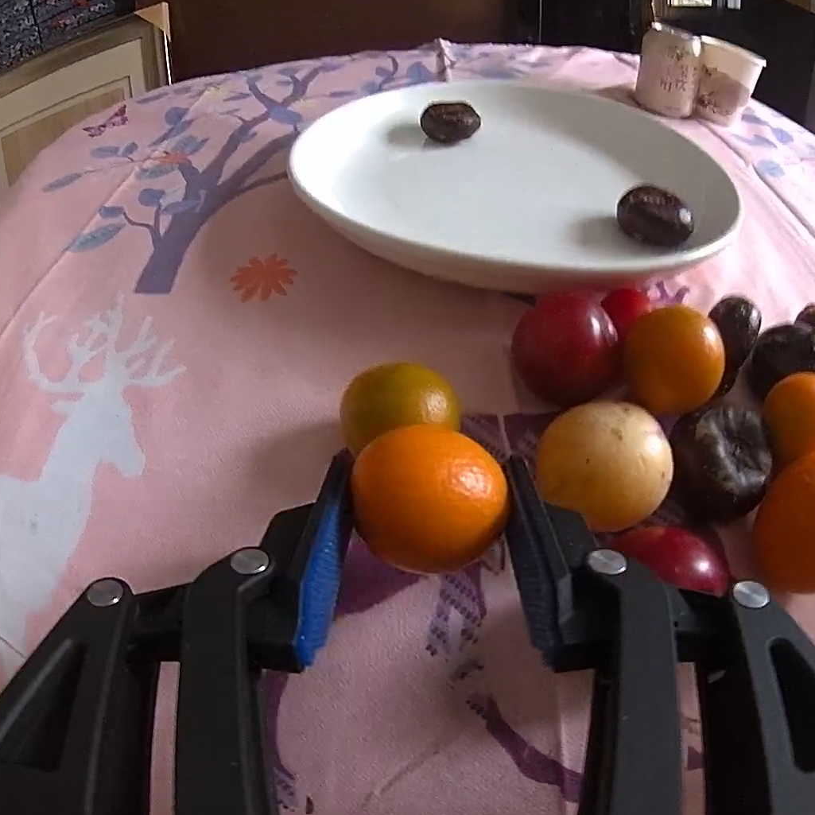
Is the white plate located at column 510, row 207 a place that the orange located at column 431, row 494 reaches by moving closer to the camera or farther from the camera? farther
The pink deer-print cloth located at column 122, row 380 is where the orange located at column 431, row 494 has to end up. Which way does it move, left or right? left
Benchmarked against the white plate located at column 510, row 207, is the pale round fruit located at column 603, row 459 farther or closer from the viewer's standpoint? closer
